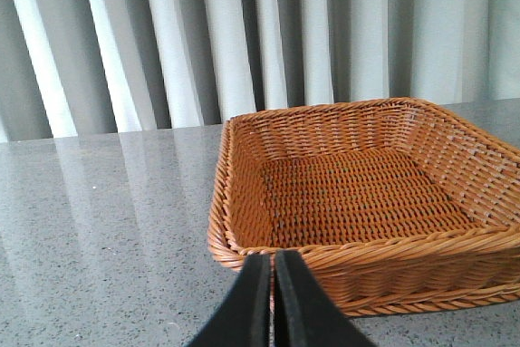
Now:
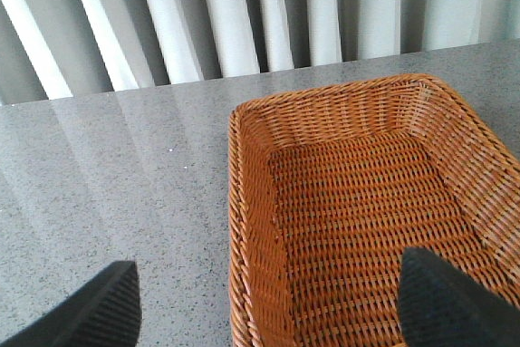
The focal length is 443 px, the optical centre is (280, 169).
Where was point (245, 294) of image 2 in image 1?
[225, 216]
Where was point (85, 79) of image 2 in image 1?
[92, 120]
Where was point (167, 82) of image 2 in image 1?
[169, 126]
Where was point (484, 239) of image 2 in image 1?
[471, 214]
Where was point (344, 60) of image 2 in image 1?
hidden
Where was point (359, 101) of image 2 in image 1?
[348, 119]
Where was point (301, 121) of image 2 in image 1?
[293, 136]
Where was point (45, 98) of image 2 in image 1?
[50, 136]
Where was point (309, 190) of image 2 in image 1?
[298, 186]
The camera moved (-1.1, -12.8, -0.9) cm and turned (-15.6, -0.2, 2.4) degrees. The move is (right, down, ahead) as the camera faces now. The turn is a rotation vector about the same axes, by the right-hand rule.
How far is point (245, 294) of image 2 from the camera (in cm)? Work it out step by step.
Same point in image 1: (225, 216)
Lens distortion: small
Corrected for the turn = (225, 216) rotated by (15.6, 0.2, -2.4) degrees = (226, 97)
Disparity in y = 97 − 294 = -197 px
Pixels from centre = 97 − 169 = -72 px
Depth = (focal length × move down − pixels from centre × move ahead) ÷ disparity = (443 × (-12.8) − (-72) × (-0.9)) ÷ (-197) = (-5670.4 − 64.8) ÷ (-197) = -5735.2 ÷ (-197) = 29.1 cm
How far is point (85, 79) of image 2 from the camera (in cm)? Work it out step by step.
Same point in image 1: (92, 120)
Lens distortion: small
Corrected for the turn = (92, 120) rotated by (15.6, 0.2, -2.4) degrees = (76, 0)
Disparity in y = 0 − 79 = -79 px
Pixels from centre = 0 − 169 = -169 px
Depth = (focal length × move down − pixels from centre × move ahead) ÷ disparity = (443 × (-12.8) − (-169) × (-0.9)) ÷ (-79) = (-5670.4 − 152.1) ÷ (-79) = -5822.5 ÷ (-79) = 73.7 cm
